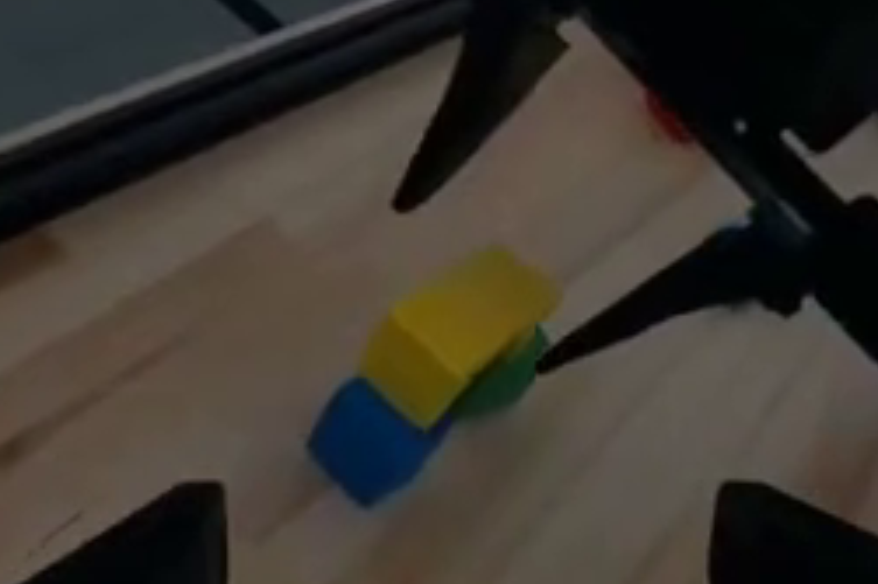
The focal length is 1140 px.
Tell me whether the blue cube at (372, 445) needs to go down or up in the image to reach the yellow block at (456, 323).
up

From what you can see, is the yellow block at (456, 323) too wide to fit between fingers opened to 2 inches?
no

